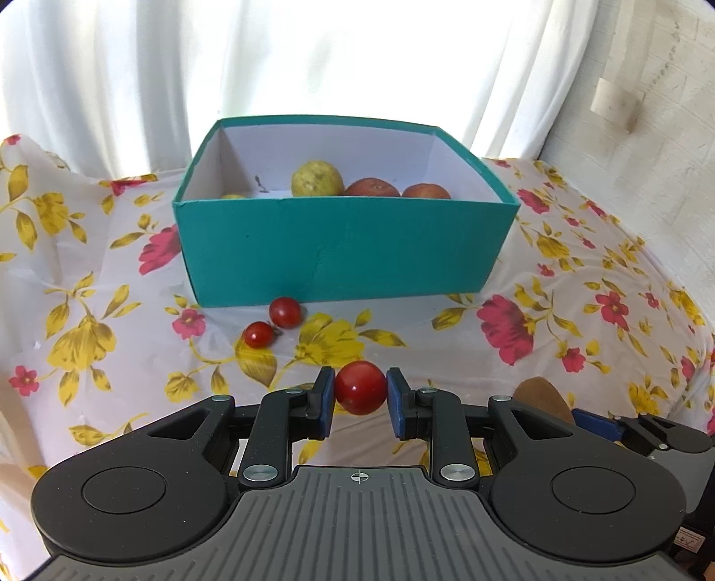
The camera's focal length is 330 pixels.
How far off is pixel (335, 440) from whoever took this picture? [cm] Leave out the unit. 21.8
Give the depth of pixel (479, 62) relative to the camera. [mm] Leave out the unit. 467
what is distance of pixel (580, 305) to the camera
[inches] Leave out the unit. 14.0
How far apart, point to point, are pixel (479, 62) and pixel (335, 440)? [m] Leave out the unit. 0.625
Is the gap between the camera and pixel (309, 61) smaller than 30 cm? nope
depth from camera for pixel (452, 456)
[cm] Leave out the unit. 6.6
